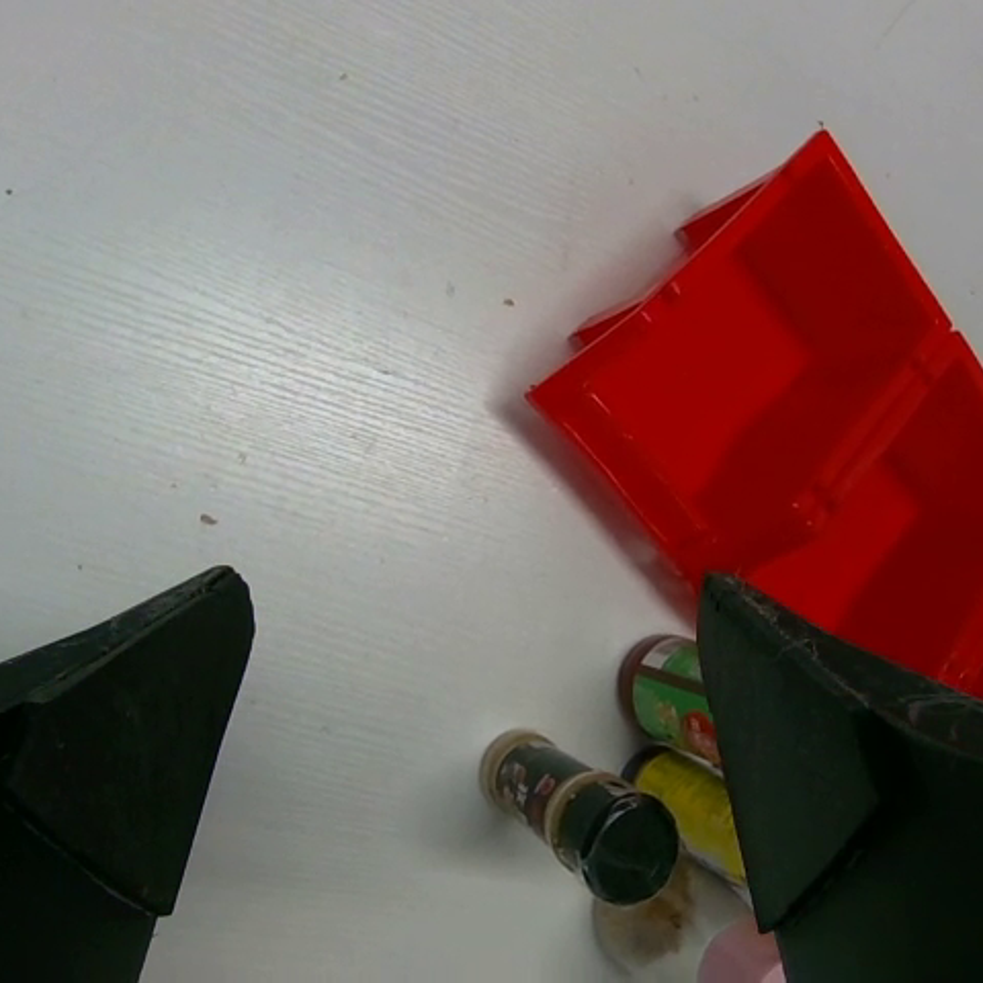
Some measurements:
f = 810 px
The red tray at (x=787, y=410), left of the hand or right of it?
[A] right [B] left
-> A
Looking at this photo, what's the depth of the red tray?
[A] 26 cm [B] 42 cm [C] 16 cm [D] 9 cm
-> B
